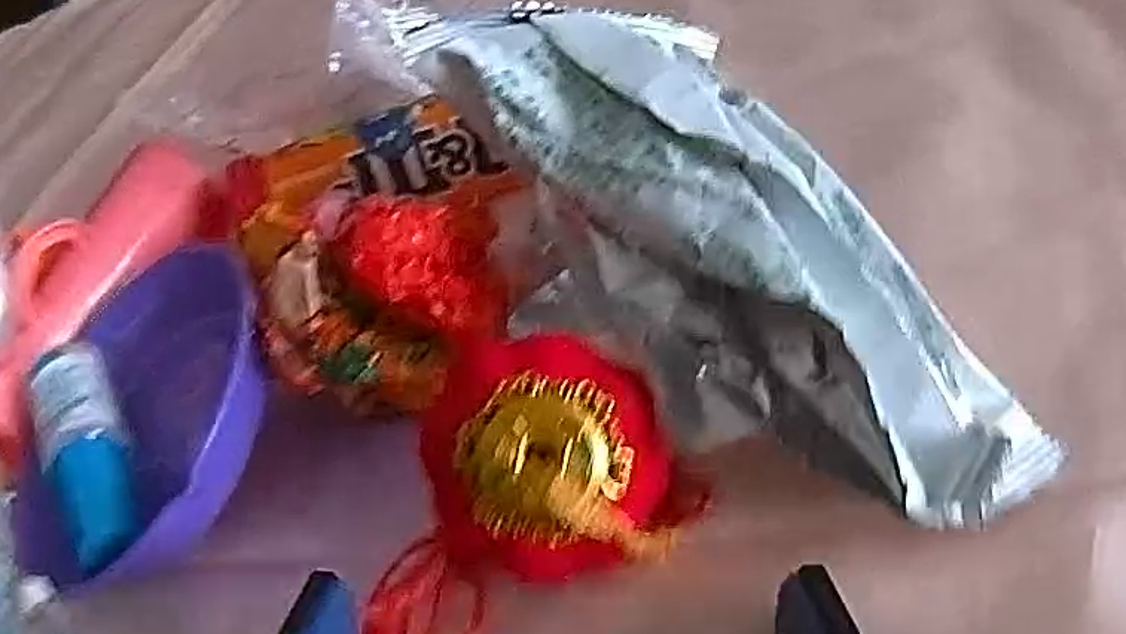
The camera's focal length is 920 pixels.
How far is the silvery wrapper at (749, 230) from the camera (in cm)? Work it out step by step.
Real size ≈ 4.1 cm
Edge pixels: (626, 344), (824, 162)
Size in the image = √((824 - 626)² + (344 - 162)²) = 269 px
Depth = focal length · real size / size in the image = 920 · 4.1 / 269 = 14.0 cm
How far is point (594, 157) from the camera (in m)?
0.145
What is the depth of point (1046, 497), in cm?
12.6
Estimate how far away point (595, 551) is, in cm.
12.8
